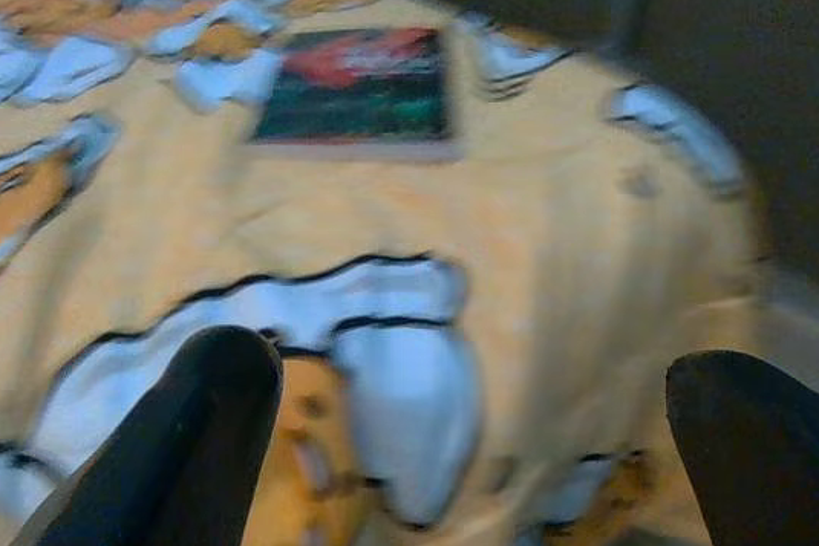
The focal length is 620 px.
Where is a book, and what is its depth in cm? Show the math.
Location: (357, 87)
Opposite edges: (271, 94), (446, 94)
Apparent size = 446 - 271 = 175 px
Physical size ~ 13.2 cm
Depth = focal length * physical size / apparent size = 620 * 13.2 / 175 = 46.8 cm
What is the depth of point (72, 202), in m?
0.36
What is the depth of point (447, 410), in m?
0.33
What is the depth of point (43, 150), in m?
0.41
